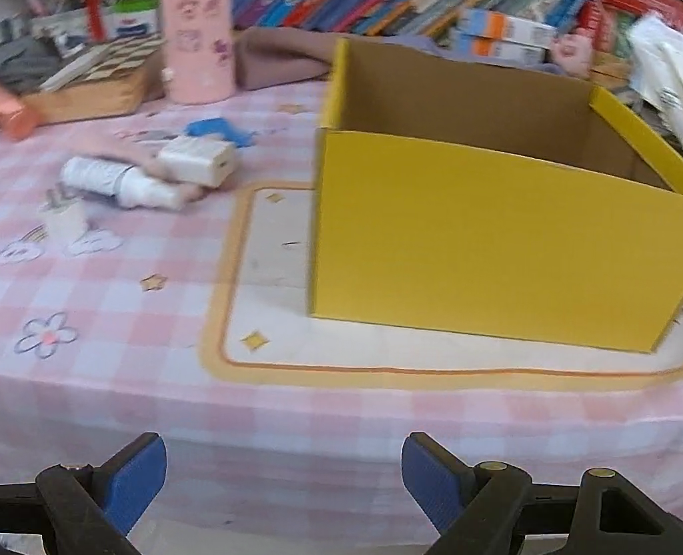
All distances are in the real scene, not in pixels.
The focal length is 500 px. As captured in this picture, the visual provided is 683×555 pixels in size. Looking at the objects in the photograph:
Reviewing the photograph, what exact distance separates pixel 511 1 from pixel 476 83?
0.45m

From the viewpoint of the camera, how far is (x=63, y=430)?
0.805 feet

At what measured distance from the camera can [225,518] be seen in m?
0.29

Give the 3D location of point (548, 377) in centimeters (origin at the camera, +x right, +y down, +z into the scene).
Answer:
(12.3, 5.6, 27.2)

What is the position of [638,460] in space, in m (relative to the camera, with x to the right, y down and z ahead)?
(0.194, 0.110, 0.262)

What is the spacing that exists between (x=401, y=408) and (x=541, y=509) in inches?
6.84

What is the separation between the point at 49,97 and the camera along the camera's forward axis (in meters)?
0.49

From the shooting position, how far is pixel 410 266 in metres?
0.26

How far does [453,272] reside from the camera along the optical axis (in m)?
0.26

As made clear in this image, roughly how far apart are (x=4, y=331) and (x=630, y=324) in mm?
394

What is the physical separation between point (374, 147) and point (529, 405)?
0.16m

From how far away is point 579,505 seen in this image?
0.07 m

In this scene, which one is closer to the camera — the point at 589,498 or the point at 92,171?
the point at 589,498

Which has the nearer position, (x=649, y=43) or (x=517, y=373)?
(x=517, y=373)

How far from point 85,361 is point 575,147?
43.4 centimetres

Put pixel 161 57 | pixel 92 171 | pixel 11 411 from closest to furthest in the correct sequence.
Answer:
pixel 11 411
pixel 92 171
pixel 161 57

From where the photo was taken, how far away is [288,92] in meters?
0.60

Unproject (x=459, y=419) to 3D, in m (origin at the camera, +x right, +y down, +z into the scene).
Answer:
(0.062, 0.072, 0.246)

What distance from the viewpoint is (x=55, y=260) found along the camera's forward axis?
1.035 feet

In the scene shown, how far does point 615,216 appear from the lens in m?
0.23

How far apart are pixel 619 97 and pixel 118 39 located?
780 mm

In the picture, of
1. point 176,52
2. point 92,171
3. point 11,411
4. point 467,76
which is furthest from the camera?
point 176,52

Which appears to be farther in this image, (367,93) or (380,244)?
(367,93)
